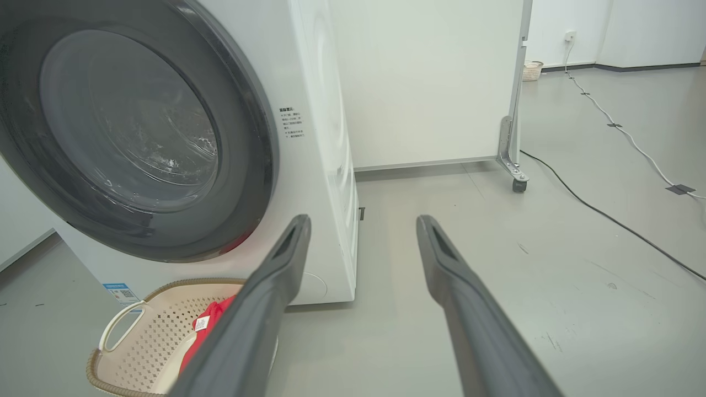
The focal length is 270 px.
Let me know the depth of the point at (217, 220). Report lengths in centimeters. I'd estimate 45.4 centimeters.
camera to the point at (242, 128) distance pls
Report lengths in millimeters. That's 343 millimeters.
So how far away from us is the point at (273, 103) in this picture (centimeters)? Close to 36.1 centimeters.
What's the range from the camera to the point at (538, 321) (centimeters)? That's 54.7 centimeters.
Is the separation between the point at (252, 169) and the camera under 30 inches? Yep.
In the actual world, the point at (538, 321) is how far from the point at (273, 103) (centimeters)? About 63.6 centimeters apart.
